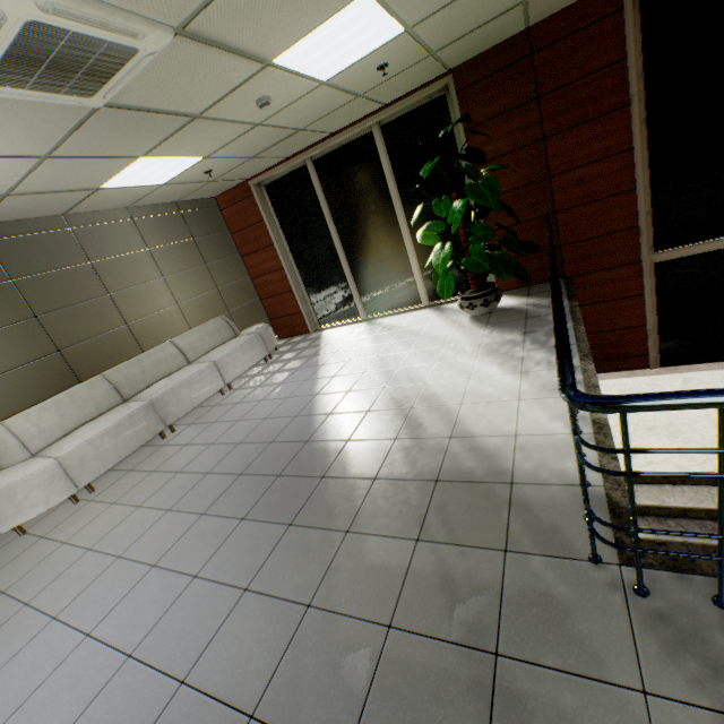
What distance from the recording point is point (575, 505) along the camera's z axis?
2.03 metres

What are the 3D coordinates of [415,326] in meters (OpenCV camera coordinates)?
(0.89, -0.59, 6.01)

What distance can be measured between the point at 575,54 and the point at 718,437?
18.0 feet

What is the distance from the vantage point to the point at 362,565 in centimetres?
214

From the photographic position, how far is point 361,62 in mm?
3812

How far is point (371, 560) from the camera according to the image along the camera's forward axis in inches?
84.6

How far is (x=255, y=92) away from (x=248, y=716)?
15.5ft

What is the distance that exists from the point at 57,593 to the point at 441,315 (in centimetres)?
560

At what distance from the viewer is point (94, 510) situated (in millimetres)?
3895

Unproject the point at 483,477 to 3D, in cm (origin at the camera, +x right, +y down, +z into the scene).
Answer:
(82, 78, 245)

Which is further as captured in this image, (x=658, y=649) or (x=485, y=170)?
(x=485, y=170)

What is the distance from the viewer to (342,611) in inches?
75.7

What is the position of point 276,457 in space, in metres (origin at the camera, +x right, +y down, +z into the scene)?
(-0.85, 0.96, 3.62)

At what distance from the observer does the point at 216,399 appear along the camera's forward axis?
6.00 metres

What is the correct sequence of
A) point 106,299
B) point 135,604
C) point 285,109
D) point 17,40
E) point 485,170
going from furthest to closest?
point 106,299
point 485,170
point 285,109
point 135,604
point 17,40

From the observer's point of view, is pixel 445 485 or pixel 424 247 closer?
pixel 445 485

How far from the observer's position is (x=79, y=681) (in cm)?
207

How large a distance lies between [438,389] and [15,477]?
457 cm

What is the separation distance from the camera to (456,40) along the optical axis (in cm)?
416

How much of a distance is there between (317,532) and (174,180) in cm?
550

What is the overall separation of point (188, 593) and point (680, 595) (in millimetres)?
2682

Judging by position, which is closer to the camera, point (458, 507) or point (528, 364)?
point (458, 507)

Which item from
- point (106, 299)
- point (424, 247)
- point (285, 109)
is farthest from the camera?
point (424, 247)
